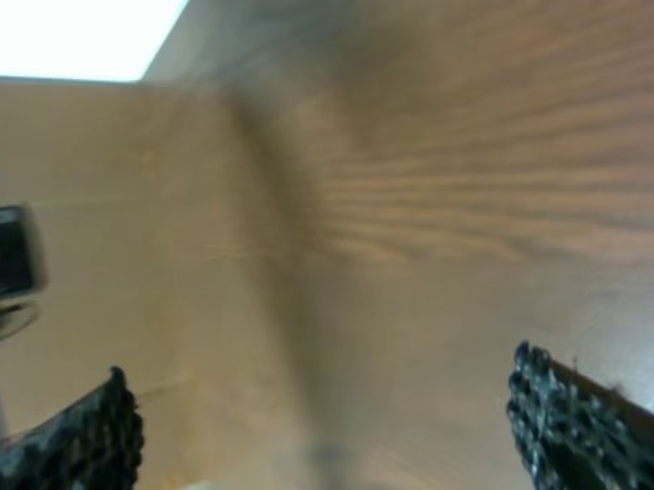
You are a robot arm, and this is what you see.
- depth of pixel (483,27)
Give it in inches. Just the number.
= 9.4
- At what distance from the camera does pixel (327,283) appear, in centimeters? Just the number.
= 39.8
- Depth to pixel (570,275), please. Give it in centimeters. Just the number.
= 22.2
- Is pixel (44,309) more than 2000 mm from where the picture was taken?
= Nope.
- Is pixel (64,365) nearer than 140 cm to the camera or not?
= Yep.
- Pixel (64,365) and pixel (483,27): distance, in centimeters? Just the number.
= 85.7
